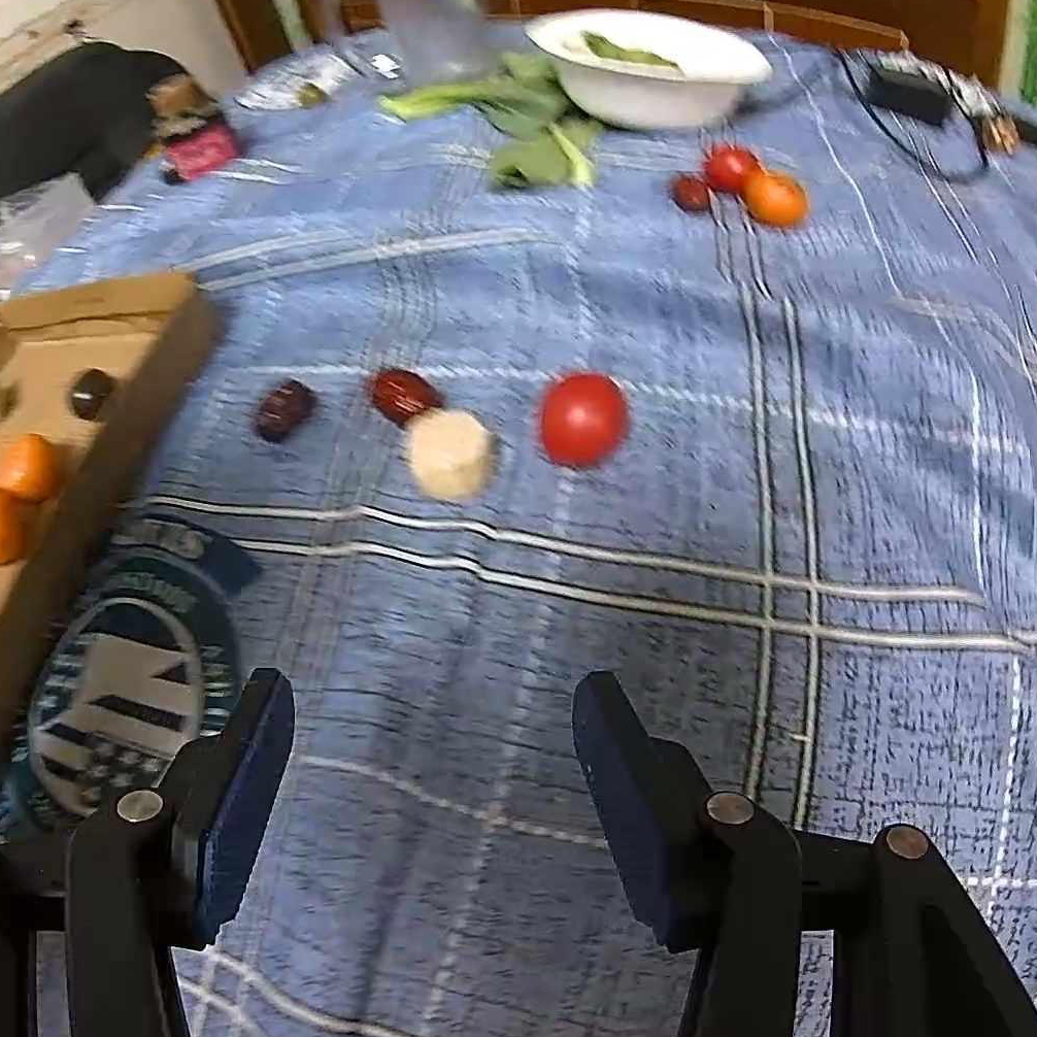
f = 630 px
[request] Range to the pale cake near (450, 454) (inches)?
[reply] 8.1
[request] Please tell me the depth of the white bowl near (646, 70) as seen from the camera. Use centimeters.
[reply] 26.1
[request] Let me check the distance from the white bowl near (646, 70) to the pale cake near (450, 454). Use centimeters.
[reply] 24.9
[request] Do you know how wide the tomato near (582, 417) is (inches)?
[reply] 1.2
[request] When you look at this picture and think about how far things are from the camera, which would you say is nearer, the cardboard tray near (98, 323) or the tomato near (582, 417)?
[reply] tomato
